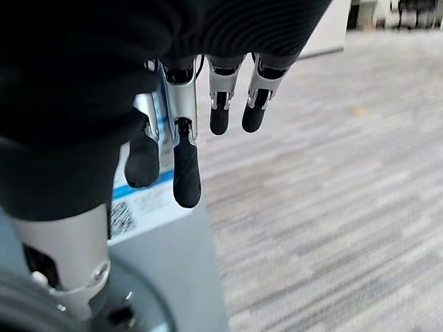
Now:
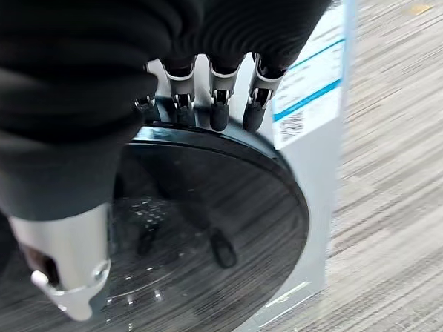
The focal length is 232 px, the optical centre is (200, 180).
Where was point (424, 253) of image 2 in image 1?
out of view
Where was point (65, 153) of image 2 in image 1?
on the gripper
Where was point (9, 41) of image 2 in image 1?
on the gripper
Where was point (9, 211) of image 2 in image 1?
on the gripper
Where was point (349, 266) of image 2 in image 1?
out of view
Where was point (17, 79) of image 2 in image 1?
on the gripper
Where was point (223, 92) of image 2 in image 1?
on the gripper
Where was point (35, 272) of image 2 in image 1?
on the gripper
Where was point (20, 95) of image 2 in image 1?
on the gripper
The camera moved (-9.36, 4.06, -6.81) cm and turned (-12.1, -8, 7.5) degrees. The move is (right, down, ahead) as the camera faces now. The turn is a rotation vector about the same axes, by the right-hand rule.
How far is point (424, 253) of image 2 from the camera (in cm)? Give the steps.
Same point in image 1: out of view, so can't triangulate
Estimated depth ≈ 51.3 cm
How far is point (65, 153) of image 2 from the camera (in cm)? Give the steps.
Same point in image 1: it moves with the camera, so can't triangulate
Estimated depth ≈ 5.1 cm
